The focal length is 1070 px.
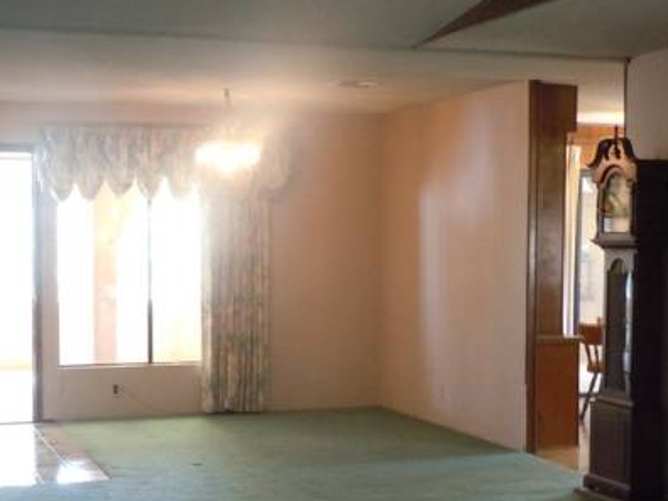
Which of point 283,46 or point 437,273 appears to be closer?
point 283,46

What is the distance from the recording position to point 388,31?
5944 millimetres

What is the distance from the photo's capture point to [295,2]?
538cm

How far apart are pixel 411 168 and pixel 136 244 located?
7.85 ft

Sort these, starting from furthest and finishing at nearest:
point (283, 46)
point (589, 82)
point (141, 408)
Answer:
point (141, 408) > point (589, 82) > point (283, 46)

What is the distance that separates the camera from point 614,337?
6.12m

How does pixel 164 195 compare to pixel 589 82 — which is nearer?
pixel 589 82

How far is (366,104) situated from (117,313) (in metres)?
2.69

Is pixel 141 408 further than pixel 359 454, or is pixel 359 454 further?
pixel 141 408

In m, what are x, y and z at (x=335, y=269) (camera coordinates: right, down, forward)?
(0.01, 0.17, 9.42)

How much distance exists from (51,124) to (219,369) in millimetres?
2420

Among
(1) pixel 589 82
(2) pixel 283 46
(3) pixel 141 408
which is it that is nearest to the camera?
(2) pixel 283 46

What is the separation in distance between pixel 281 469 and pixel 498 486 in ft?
4.42

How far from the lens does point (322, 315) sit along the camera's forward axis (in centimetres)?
936

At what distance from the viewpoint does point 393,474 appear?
6.61m

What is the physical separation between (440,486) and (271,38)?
9.05 feet

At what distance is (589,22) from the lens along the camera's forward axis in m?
5.51

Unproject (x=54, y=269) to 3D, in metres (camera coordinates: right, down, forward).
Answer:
(-2.25, 0.15, 8.53)

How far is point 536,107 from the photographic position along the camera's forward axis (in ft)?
23.9

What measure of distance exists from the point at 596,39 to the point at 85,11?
2712mm

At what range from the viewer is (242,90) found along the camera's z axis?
8.08m

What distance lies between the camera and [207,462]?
6858 millimetres

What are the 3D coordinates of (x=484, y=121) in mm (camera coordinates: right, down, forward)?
(1075, -925, 7859)
